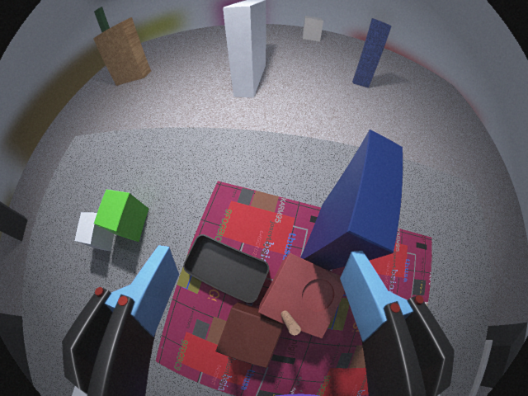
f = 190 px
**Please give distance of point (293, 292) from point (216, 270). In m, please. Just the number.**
0.101

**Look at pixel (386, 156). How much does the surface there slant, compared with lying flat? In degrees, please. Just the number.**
0

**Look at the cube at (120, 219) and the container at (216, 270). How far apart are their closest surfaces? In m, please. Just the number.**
0.087

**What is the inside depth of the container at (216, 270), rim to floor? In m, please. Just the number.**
0.015

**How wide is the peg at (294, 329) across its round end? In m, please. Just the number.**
0.007

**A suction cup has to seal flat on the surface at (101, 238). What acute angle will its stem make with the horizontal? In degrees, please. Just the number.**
0

